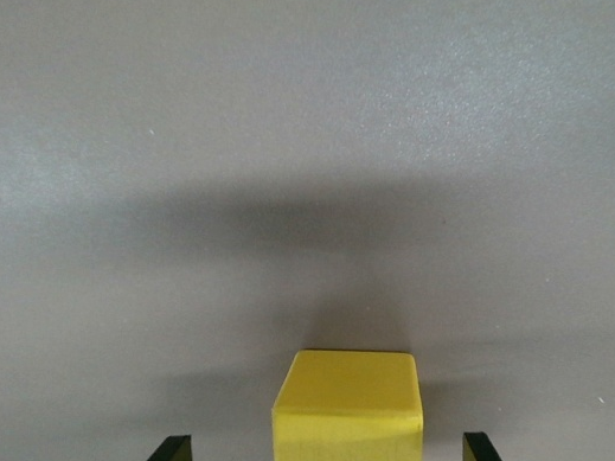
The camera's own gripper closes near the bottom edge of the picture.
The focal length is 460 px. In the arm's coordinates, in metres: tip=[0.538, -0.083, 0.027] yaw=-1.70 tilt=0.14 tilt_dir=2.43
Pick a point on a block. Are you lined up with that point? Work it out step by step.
Block: at (350, 458)
Spot straight below the gripper: (328, 442)
Error right in the image ≈ 0.010 m
Error up in the image ≈ 0.003 m
Image right, in the arm's axes = (cos(yaw), sin(yaw)) = (cos(-1.70), sin(-1.70)) = (-0.129, -0.992)
Image up, in the arm's axes = (-sin(yaw), cos(yaw)) = (0.992, -0.129)
Move = error right × image right + error up × image up = 0.010 × (-0.129, -0.992) + 0.003 × (0.992, -0.129) = (0.002, -0.010) m
Goal = tip + move = (0.538, -0.083) + (0.002, -0.010) = (0.540, -0.093) m
Length of the move = √(0.002² + (-0.010)²) = 0.010 m
Lined up (within 0.02 m)? 0.010 < 0.02, so yes
